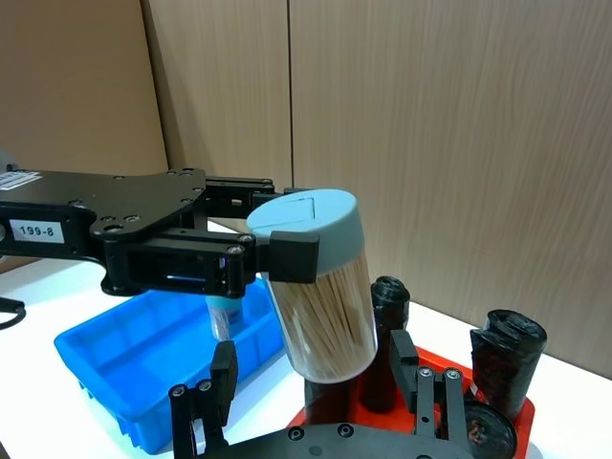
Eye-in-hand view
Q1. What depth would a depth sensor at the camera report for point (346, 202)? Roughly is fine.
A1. 162 millimetres or so.

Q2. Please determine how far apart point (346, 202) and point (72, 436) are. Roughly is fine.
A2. Close to 430 millimetres.

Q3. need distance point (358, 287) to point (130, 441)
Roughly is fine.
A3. Estimated: 371 millimetres.

